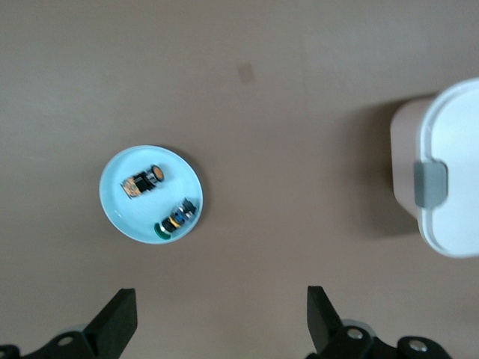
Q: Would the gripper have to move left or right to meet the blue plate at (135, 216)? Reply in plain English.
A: With the gripper as reference, the blue plate at (135, 216) sits to the left.
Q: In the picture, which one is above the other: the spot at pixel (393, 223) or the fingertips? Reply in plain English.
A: In the picture, the spot at pixel (393, 223) is above the fingertips.
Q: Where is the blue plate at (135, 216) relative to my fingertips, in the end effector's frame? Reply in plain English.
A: Measured from the fingertips in the gripper's own frame, the blue plate at (135, 216) lies 0.192 metres to the left, 0.036 metres down and 0.385 metres forward.
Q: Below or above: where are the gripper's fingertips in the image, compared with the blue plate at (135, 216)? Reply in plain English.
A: In the image, the gripper's fingertips are below the blue plate at (135, 216).
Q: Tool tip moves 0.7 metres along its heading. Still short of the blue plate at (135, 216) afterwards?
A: no
